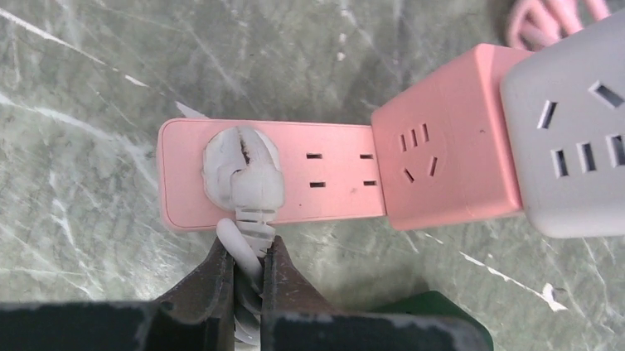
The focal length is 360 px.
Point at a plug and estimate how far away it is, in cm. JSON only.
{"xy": [562, 89], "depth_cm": 9.7}
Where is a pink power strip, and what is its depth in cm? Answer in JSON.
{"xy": [435, 144], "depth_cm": 13.7}
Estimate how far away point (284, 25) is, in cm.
20.1
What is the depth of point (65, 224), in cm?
19.8
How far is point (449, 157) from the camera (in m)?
0.13
